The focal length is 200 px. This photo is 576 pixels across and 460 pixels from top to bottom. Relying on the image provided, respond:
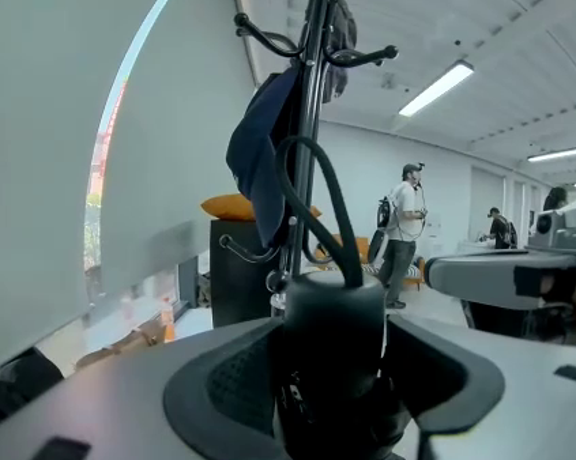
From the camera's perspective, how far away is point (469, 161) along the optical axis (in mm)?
2935

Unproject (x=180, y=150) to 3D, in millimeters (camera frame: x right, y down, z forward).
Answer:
(-550, -387, 971)

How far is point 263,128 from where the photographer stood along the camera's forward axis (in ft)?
0.84

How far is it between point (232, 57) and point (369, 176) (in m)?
2.56

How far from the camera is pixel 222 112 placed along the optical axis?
4.534 ft

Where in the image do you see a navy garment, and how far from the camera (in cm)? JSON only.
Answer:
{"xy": [260, 150], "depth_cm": 25.8}

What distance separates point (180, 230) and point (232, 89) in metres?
1.15

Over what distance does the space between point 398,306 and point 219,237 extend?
2.32 meters

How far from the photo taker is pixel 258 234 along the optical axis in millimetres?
898

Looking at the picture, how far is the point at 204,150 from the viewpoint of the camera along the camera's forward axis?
1250mm

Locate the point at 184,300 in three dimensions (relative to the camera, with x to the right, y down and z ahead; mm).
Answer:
(-689, 454, 1302)

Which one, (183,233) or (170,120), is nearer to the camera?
(170,120)

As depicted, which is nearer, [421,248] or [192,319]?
[192,319]

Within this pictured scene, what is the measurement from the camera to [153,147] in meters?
0.76

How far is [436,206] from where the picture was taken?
300.0 centimetres

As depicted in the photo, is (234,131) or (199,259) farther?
(199,259)

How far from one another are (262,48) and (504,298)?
229.0 cm

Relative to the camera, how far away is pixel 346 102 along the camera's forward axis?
262.8 cm
